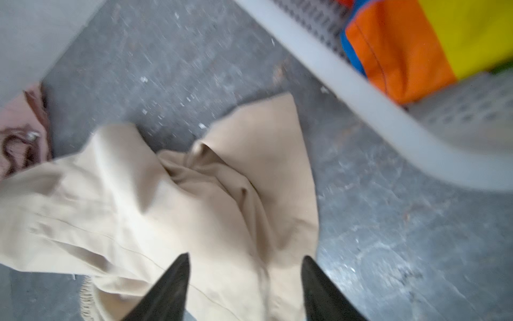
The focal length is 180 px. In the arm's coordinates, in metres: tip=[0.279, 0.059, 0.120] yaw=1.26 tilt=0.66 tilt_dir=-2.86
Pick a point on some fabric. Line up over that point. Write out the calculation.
Fabric: pixel (104, 213)
Where the gripper would land: (287, 215)
Error right in the picture ≈ -0.237 m
Error up in the picture ≈ -0.007 m
Picture right, in the arm's axes = (cos(yaw), sin(yaw)) = (cos(1.26), sin(1.26)) = (0.306, 0.952)
Picture up, in the arm's axes = (-sin(yaw), cos(yaw)) = (-0.952, 0.306)
Move = error right * picture right + error up * picture up = -0.237 * (0.306, 0.952) + (-0.007) * (-0.952, 0.306) = (-0.066, -0.228) m
Target = tip + move = (0.279, 0.059) + (-0.066, -0.228) = (0.213, -0.169) m
Length of the move = sqrt((-0.066)^2 + (-0.228)^2) = 0.237 m
Already lined up (within 0.02 m)? 0.237 >= 0.02, so no
